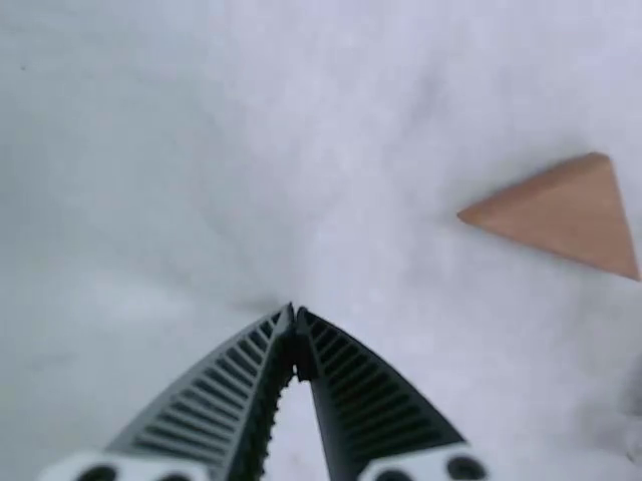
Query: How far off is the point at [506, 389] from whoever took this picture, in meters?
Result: It's roughly 0.14 m from the lens.
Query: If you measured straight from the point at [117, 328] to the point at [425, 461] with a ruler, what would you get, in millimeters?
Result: ~94 mm
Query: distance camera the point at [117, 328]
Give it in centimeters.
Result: 13 cm.
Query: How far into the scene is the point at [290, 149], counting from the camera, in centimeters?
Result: Estimated at 11 cm.
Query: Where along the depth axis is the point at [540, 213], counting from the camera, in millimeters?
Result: 106 mm.
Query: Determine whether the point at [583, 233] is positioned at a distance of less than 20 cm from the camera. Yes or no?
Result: yes
